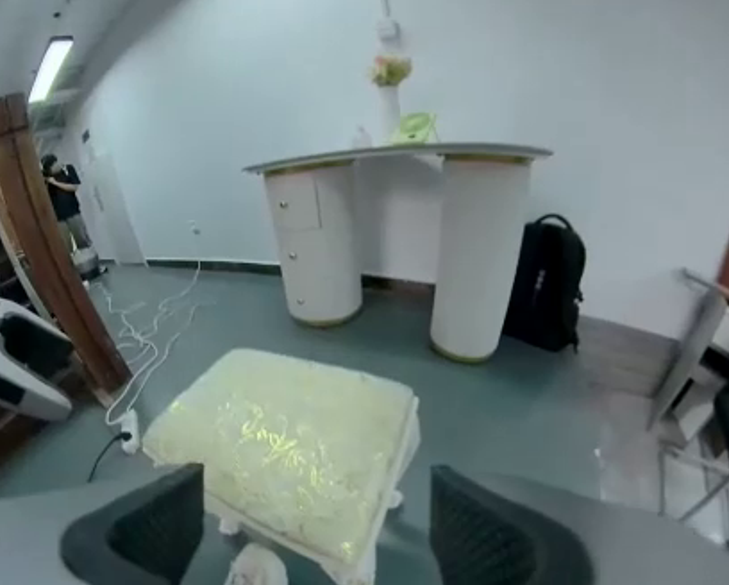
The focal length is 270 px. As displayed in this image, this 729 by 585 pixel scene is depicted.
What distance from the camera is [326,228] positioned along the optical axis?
1.079 meters

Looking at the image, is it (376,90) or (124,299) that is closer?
(376,90)

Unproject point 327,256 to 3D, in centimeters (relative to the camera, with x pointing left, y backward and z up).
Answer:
(15.2, -113.3, 15.2)

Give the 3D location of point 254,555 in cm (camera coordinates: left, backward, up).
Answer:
(18.9, -33.7, -49.2)

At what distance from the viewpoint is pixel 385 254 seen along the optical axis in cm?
148.9

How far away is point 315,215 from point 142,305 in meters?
1.648

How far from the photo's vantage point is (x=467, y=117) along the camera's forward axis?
3.582 feet

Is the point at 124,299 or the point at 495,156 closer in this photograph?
the point at 495,156

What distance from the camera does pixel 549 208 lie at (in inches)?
42.89

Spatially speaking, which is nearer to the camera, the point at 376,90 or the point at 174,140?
the point at 376,90

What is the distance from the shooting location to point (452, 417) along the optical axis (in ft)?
2.650

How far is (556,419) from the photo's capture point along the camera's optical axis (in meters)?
0.771

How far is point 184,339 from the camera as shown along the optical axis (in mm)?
1237

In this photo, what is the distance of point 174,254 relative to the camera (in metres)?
2.168

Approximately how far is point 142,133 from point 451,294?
8.687ft

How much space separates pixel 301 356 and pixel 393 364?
0.386 m

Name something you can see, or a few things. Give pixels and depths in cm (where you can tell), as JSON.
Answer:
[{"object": "black backpack", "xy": [547, 285], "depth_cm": 103.8}, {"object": "stool", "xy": [290, 442]}]

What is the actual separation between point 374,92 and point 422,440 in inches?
57.26
